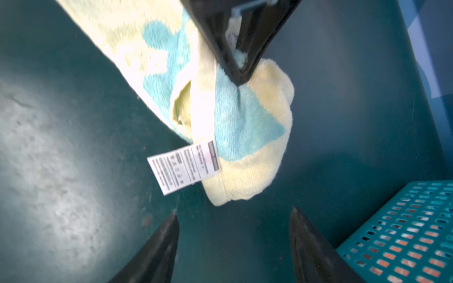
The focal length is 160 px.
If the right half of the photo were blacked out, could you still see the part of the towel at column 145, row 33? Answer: yes
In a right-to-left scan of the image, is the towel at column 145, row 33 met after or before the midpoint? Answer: after
